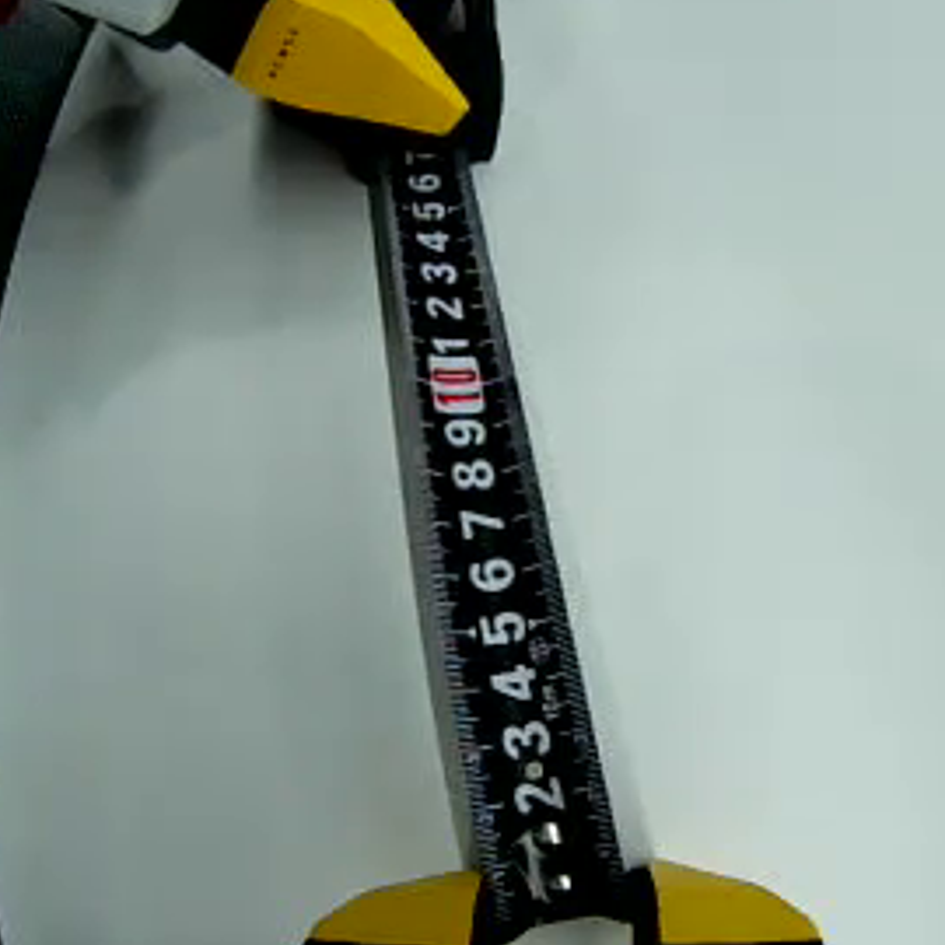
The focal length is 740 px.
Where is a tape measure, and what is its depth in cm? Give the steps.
Location: (491, 589)
Opposite edges: (416, 553), (545, 525)
Apparent size = √((545 − 416)² + (553 − 525)²) = 132 px
Physical size ≈ 2.3 cm
Depth = focal length × physical size / apparent size = 740 × 2.3 / 132 = 12.9 cm
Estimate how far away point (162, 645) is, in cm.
14.0
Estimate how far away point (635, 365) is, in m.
0.161
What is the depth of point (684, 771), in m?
0.134
